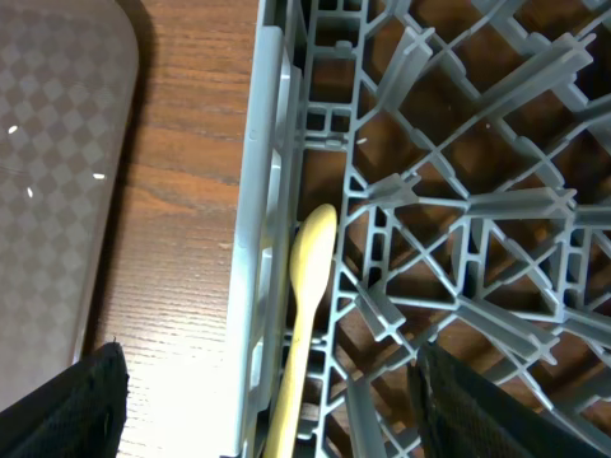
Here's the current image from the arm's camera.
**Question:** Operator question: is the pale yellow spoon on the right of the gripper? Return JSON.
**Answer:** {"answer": true}

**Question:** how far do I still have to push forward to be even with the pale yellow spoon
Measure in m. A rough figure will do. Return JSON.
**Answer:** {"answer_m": 0.11}

